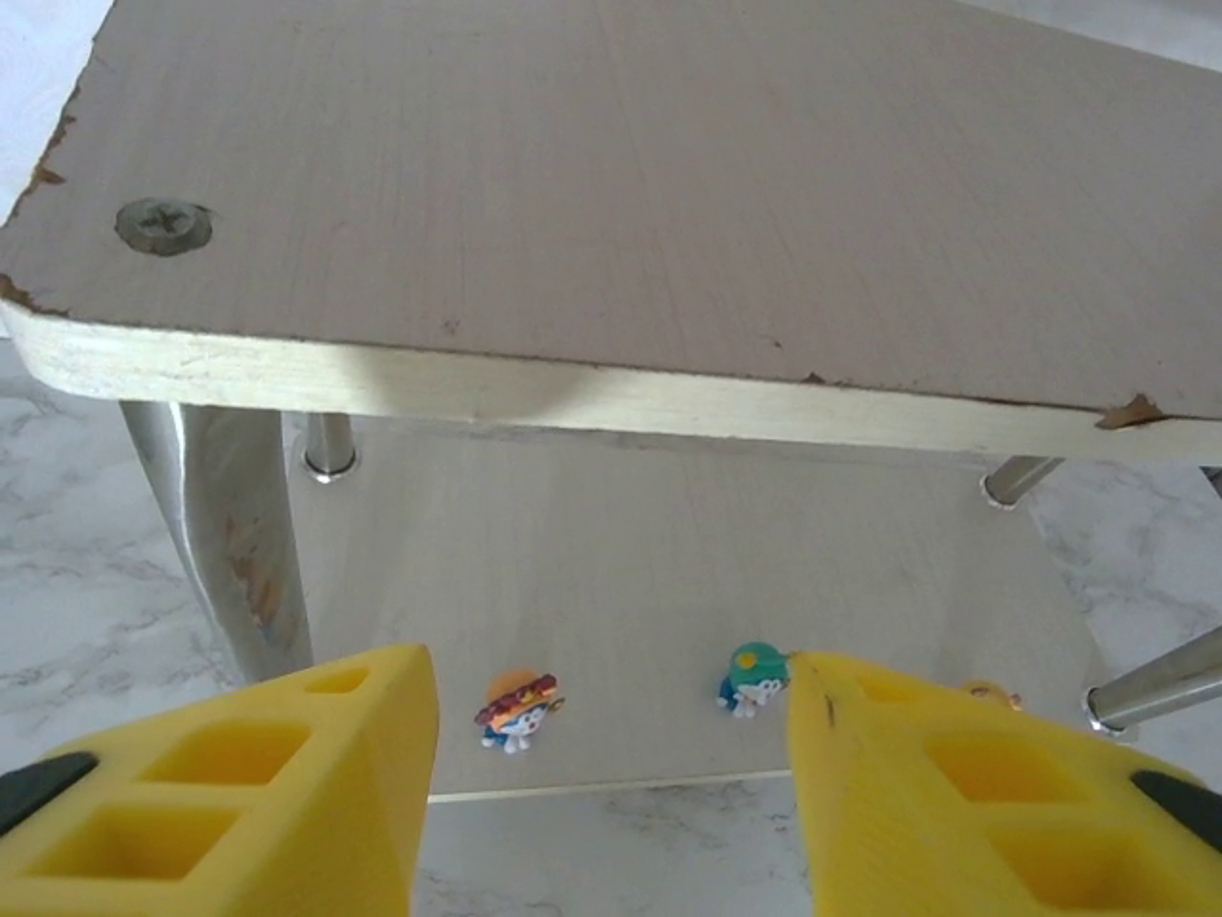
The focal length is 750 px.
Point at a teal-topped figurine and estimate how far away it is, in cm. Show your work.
Location: (757, 677)
Opposite edges: (732, 659), (771, 699)
Apparent size = √((771 − 732)² + (699 − 659)²) = 56 px
True size ≈ 2.8 cm
Distance from the camera = focal length × true size / apparent size = 750 × 2.8 / 56 = 37.5 cm
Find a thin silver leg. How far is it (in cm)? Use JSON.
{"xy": [214, 459], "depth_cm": 13.4}
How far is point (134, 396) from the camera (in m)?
0.104
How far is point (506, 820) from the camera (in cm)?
39.1
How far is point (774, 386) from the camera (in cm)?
12.2
